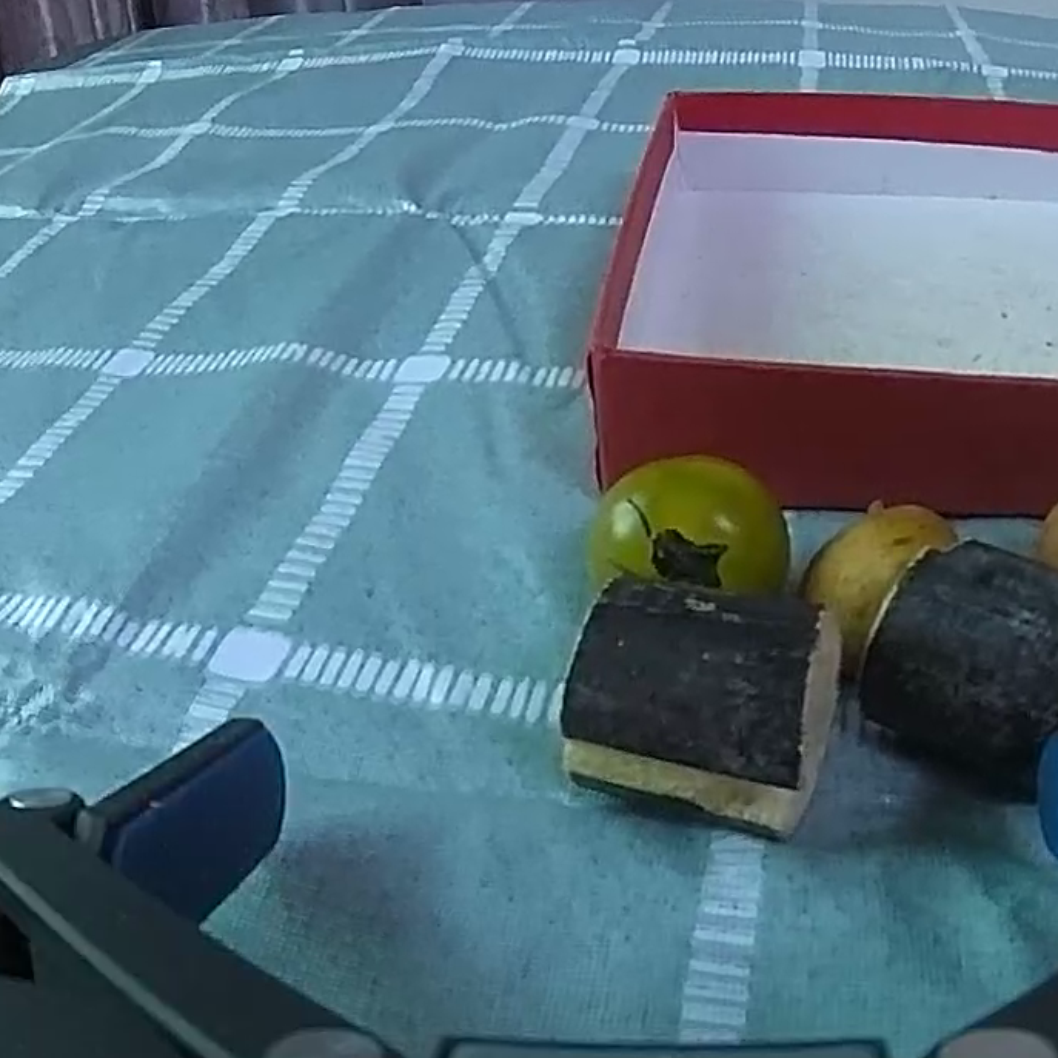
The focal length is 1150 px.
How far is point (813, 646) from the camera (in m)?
0.151
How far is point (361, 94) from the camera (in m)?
0.493
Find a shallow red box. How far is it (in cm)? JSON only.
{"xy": [957, 307], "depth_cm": 29.8}
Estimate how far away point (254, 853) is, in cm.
12.4
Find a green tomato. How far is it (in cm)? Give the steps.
Location: (692, 522)
Edge pixels: (594, 522), (786, 526)
Size in the image = sqrt((786 - 594)**2 + (526 - 522)**2) = 192 px
True size ~ 3.1 cm
Depth = focal length * true size / size in the image = 1150 * 3.1 / 192 = 18.6 cm
